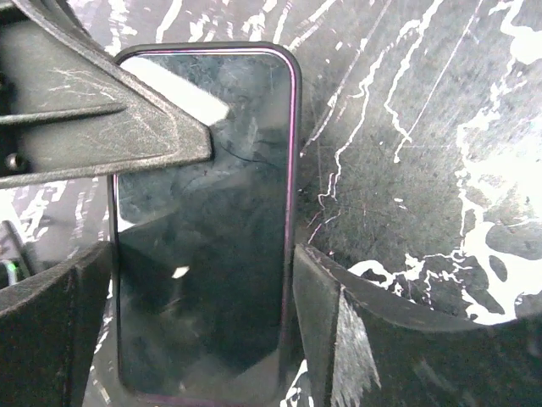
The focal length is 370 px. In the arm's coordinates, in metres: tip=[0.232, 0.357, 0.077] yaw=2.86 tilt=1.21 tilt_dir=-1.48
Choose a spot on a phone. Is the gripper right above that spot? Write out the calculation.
Phone: at (204, 212)
Going straight down, the gripper lands at: (202, 250)
Gap right in the picture ≈ 0.004 m
Gap up in the picture ≈ 0.015 m
Picture right, in the arm's axes = (cos(yaw), sin(yaw)) = (cos(2.86), sin(2.86)) = (-0.961, 0.278)
Picture up, in the arm's axes = (-sin(yaw), cos(yaw)) = (-0.278, -0.961)
Move = gap right * picture right + gap up * picture up = 0.004 * (-0.961, 0.278) + 0.015 * (-0.278, -0.961) = (-0.008, -0.013) m
Goal = tip + move = (0.232, 0.357) + (-0.008, -0.013) = (0.224, 0.344) m
Distance to move = sqrt((-0.008)^2 + (-0.013)^2) = 0.015 m
Lined up (within 0.02 m)? 0.015 < 0.02, so yes
